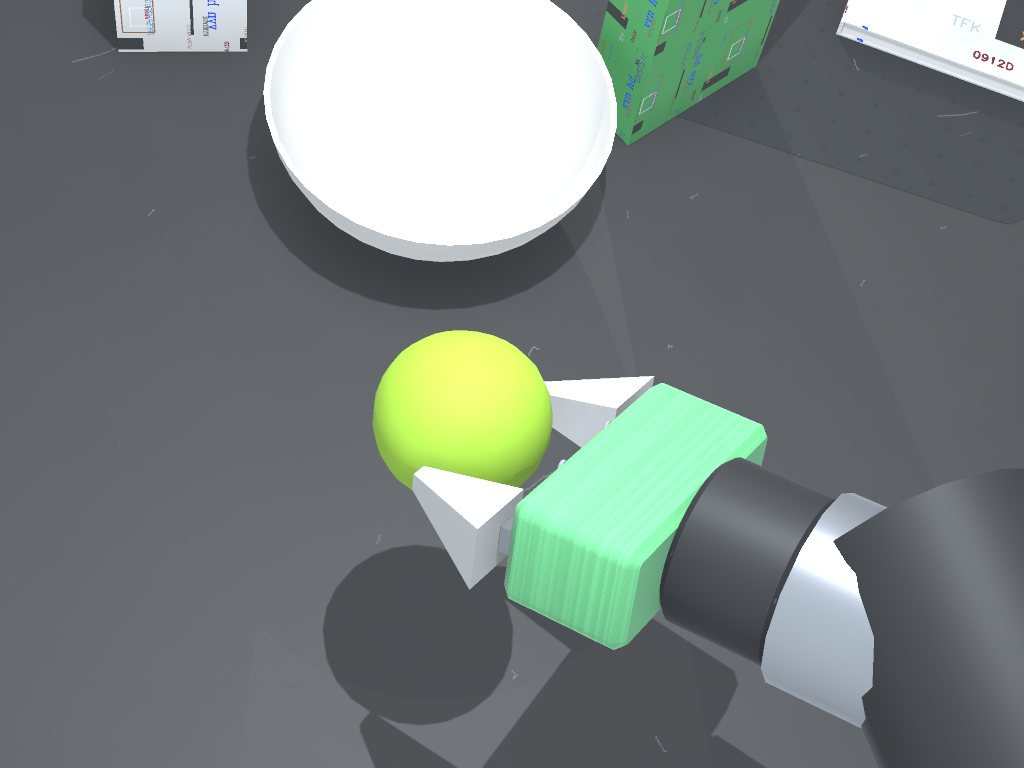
The bowl seen at (440, 120) sits 39.7 inches from the camera.
Along the camera's viewing axis, the spot at pixel (559, 13) is 38.4 inches out.
The z-distance from the camera to the spot at pixel (851, 357) is 38.2 inches.
When the spot at pixel (471, 177) and the spot at pixel (626, 450) are compared by camera distance, the farther is the spot at pixel (471, 177).
Measured from the camera, the spot at pixel (926, 479) is 36.9 inches away.
